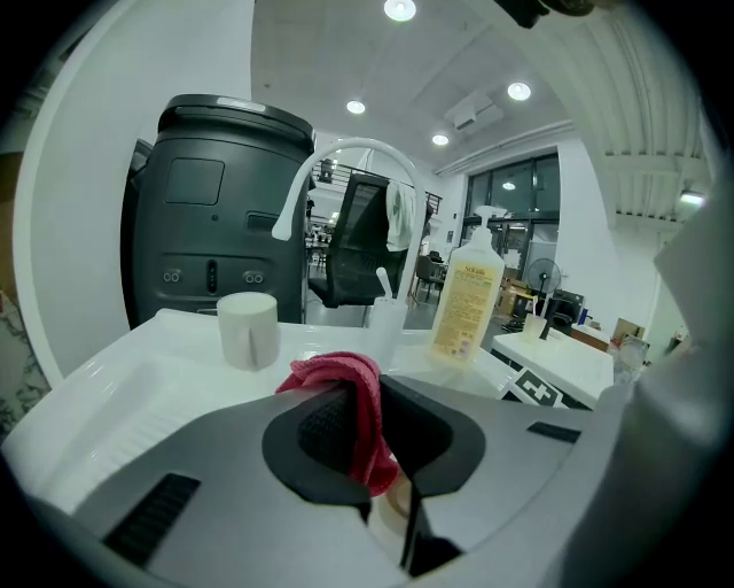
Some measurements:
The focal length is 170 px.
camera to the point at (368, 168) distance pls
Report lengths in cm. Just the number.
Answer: 506.3
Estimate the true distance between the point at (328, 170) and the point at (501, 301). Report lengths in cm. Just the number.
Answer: 622.6
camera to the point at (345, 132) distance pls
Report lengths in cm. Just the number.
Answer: 423.3
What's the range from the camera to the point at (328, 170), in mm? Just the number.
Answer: 4743
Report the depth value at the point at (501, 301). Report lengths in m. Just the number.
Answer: 3.766
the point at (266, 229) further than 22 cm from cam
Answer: Yes.
